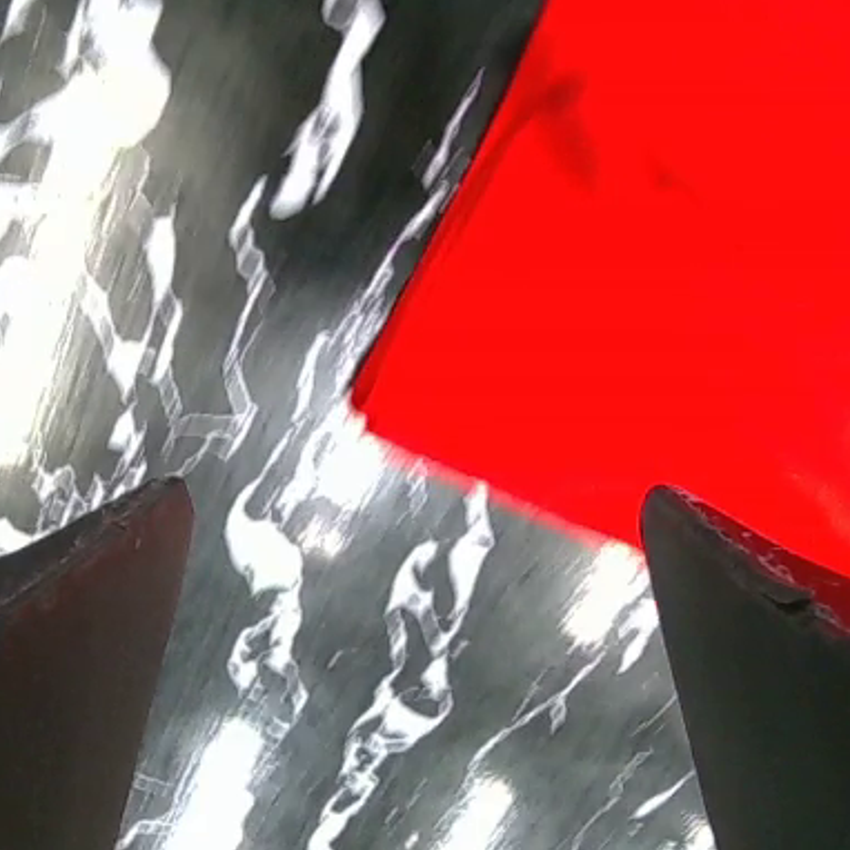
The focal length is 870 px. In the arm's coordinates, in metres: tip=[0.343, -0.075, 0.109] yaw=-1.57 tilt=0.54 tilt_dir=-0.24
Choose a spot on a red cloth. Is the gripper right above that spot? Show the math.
Red cloth: at (782, 252)
Going straight down, the gripper lands at: (369, 347)
Error right in the picture ~ 0.116 m
Error up in the picture ~ 0.026 m
Picture right, in the arm's axes = (cos(yaw), sin(yaw)) = (cos(-1.57), sin(-1.57)) = (0.001, -1.000)
Picture up, in the arm's axes = (-sin(yaw), cos(yaw)) = (1.000, 0.001)
Move = error right * picture right + error up * picture up = 0.116 * (0.001, -1.000) + 0.026 * (1.000, 0.001) = (0.026, -0.116) m
Goal = tip + move = (0.343, -0.075) + (0.026, -0.116) = (0.369, -0.191) m
Length of the move = sqrt(0.026**2 + (-0.116)**2) = 0.119 m
Lined up (within 0.02 m)? 0.119 >= 0.02, so no
